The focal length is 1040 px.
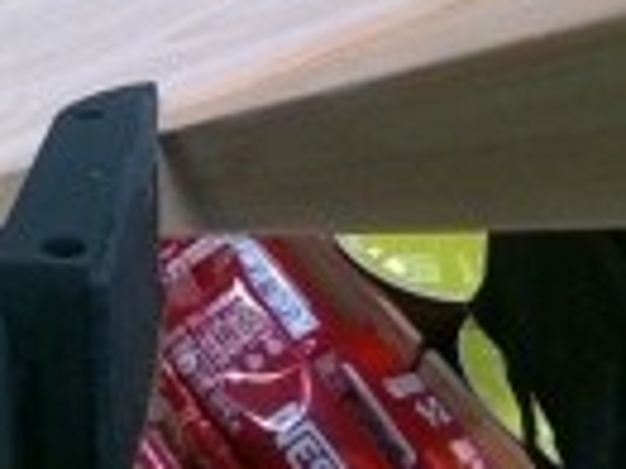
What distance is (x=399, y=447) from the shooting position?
0.217 meters

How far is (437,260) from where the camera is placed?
9.80 inches

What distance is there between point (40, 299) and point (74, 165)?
18mm

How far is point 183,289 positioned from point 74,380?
0.155m

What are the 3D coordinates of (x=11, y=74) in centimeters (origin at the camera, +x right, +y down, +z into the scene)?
(-11.3, -6.0, 38.0)

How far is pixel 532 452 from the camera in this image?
224mm

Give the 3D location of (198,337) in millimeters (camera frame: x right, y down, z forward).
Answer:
(-25, 22, 226)

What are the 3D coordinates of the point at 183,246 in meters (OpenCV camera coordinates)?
(-0.030, 0.003, 0.242)

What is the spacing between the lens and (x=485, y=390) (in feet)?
0.764

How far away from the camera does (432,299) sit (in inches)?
9.51

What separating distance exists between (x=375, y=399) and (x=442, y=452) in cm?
1.7

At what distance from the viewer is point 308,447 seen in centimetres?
21.1

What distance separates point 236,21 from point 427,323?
0.211 metres

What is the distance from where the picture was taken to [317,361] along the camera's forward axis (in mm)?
225

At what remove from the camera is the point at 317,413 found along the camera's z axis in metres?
0.216

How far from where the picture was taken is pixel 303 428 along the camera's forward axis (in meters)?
0.213
